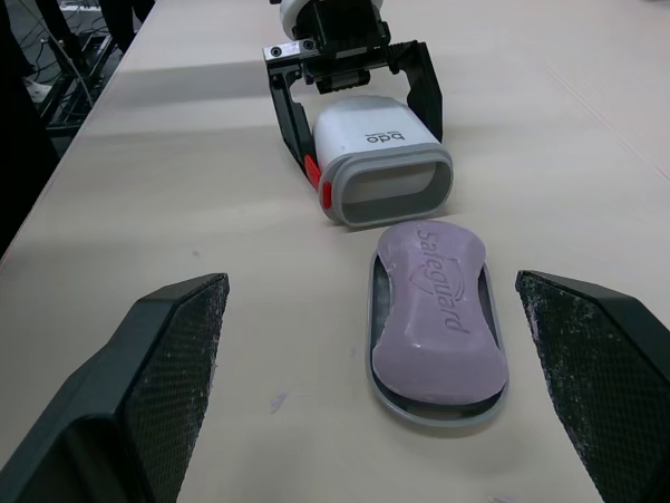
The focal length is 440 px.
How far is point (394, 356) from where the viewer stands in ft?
0.52

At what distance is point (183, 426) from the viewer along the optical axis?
0.07 meters

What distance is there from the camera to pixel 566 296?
0.08m

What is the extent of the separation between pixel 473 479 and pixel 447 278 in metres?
0.07

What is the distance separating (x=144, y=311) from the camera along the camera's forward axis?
0.234ft

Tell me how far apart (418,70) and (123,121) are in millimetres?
235

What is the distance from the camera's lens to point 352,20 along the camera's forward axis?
0.24 meters

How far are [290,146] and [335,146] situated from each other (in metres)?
0.04

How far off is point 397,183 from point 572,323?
0.528 ft

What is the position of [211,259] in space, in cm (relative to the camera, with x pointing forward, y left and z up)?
(23.3, 6.6, -0.4)

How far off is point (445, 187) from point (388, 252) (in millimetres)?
62

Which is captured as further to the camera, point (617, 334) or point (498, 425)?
point (498, 425)

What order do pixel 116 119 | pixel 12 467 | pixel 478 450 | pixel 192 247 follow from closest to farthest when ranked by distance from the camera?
pixel 12 467 → pixel 478 450 → pixel 192 247 → pixel 116 119

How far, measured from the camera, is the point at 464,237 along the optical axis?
20.1 cm

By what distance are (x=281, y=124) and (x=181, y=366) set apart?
207 millimetres

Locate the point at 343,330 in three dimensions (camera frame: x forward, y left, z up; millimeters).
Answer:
(201, -4, -36)

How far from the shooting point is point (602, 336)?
0.236 ft

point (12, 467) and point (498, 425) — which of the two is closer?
point (12, 467)

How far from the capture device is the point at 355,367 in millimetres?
186

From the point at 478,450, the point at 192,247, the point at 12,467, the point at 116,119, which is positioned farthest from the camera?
the point at 116,119

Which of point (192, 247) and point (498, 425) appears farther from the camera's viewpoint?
point (192, 247)

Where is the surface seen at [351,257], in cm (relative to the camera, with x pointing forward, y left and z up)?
(23.7, -0.9, -0.3)

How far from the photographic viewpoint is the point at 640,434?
6.4cm
